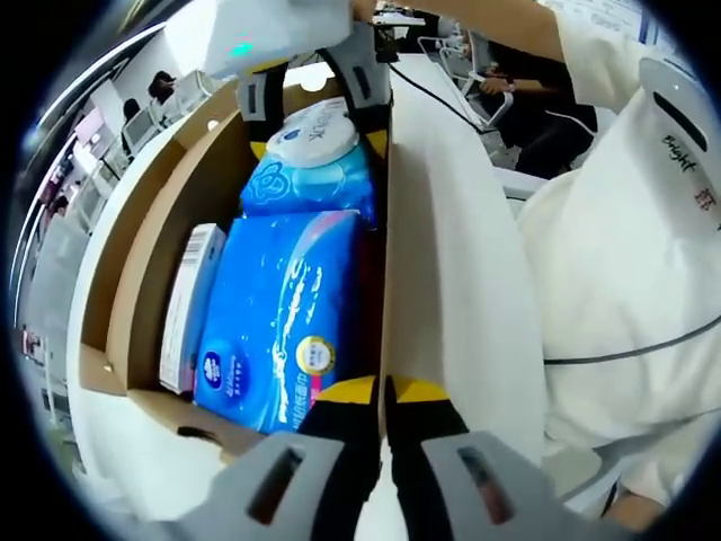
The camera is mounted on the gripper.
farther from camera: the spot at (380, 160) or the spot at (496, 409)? spot at (380, 160)
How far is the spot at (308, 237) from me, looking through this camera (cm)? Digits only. 13.6
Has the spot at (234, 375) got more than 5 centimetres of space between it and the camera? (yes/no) yes
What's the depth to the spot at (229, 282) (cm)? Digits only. 13.2
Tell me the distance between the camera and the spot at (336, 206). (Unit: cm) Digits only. 14.8
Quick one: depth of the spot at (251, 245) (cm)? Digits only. 14.0
